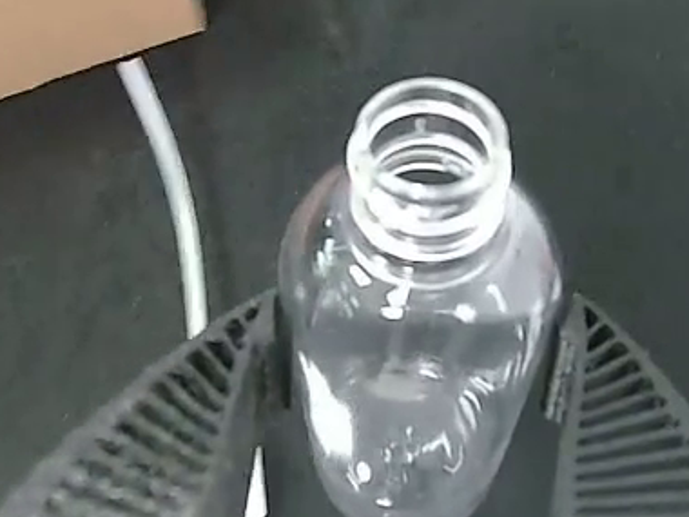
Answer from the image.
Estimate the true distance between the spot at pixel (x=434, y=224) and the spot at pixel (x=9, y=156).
roughly 6.3 inches
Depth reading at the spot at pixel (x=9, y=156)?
roughly 8.9 inches
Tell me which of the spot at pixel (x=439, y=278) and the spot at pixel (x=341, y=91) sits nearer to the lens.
the spot at pixel (x=439, y=278)
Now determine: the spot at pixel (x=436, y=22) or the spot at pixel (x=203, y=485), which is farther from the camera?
the spot at pixel (x=436, y=22)
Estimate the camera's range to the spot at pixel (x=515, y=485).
roughly 8.7 inches
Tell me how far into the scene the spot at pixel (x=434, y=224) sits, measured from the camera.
roughly 4.1 inches
